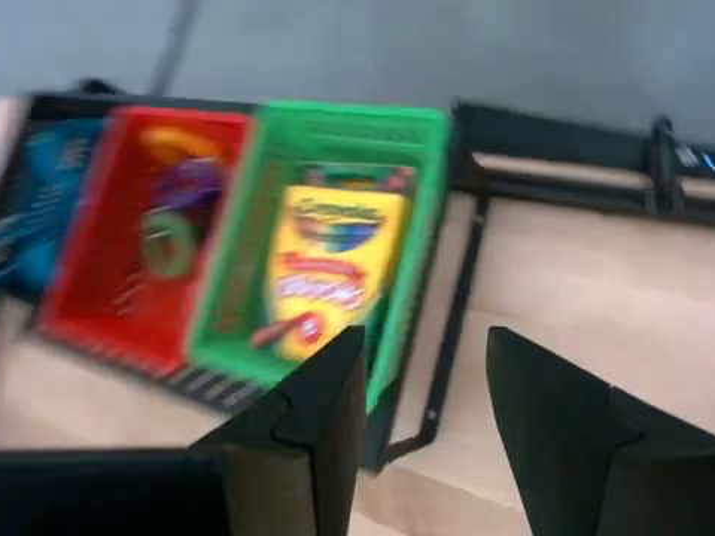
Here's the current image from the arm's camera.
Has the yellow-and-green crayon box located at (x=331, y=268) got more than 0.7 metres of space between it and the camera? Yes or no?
no
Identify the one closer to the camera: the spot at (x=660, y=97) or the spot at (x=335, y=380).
That's the spot at (x=335, y=380).
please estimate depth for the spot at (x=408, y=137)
About 0.273 metres from the camera.
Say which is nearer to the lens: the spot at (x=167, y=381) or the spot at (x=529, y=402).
The spot at (x=529, y=402).
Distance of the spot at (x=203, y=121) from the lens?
Around 0.317 metres.
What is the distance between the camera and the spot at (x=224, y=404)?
Maybe 0.310 metres.
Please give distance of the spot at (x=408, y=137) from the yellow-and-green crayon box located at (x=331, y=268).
My estimate is 0.088 metres.
